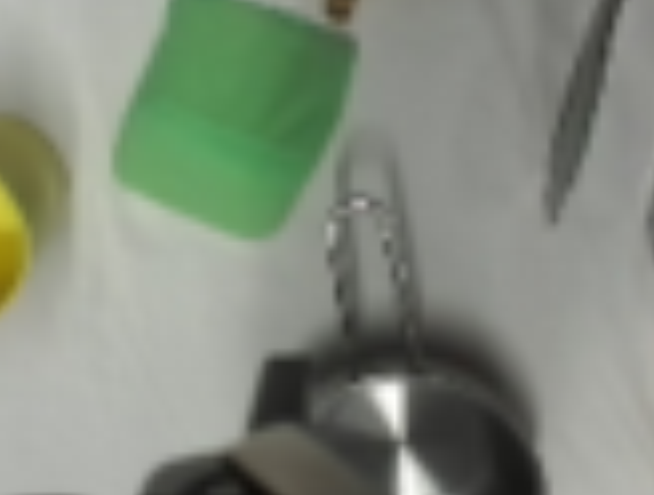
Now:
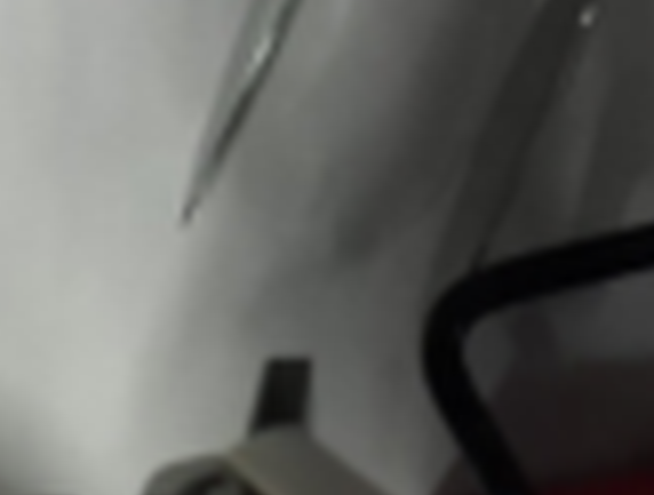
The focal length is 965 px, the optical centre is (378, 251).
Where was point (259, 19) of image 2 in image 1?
[560, 133]
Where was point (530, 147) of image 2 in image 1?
out of view
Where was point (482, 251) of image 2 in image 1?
out of view
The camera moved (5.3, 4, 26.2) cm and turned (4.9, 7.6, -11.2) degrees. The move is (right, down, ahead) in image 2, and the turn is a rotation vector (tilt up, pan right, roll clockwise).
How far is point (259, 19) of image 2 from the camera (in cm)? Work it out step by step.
In image 1: (560, 133)
Lens distortion: small
With the camera's turn undone = (560, 133) rotated by (-4.9, -7.6, 11.2) degrees = (441, 241)
Shift in y = 241 - 19 = 222 px
Pixels from centre = 241 - 251 = -10 px
Depth = (focal length * move down - pixels from centre * move ahead) / shift = (965 * 4 - (-10) * 26.2) / 222 = (3860 - (-262)) / 222 = 4122 / 222 = 18.6 cm
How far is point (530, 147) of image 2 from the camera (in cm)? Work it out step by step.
In image 1: out of view, so can't triangulate
Depth ~ 19.7 cm
